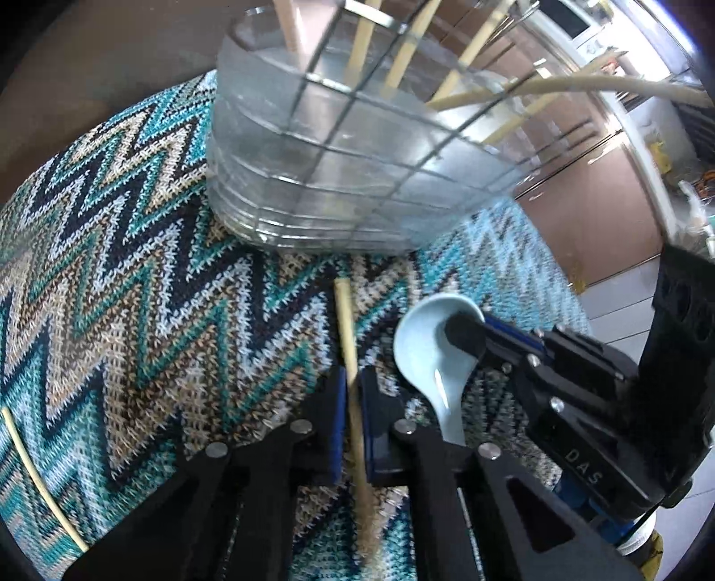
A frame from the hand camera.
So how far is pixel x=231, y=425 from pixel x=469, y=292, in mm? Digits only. 159
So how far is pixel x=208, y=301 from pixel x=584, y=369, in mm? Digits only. 181
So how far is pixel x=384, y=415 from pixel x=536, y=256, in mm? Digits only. 272
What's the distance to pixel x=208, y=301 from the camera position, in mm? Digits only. 98
